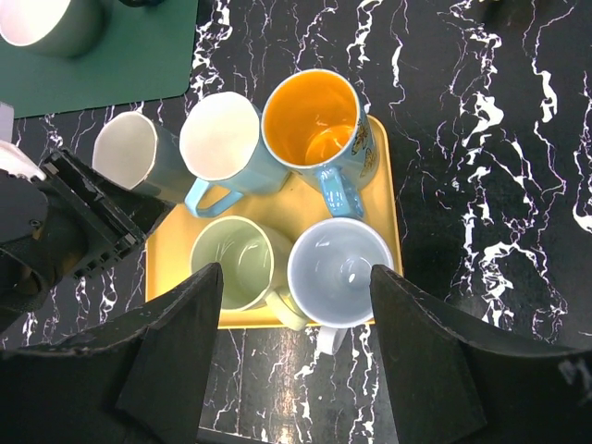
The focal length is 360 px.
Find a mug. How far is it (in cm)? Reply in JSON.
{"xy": [317, 133], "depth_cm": 39.3}
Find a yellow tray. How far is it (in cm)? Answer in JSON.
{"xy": [294, 208], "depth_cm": 40.9}
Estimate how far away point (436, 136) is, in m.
0.373
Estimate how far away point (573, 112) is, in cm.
33.5
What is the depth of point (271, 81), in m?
0.448
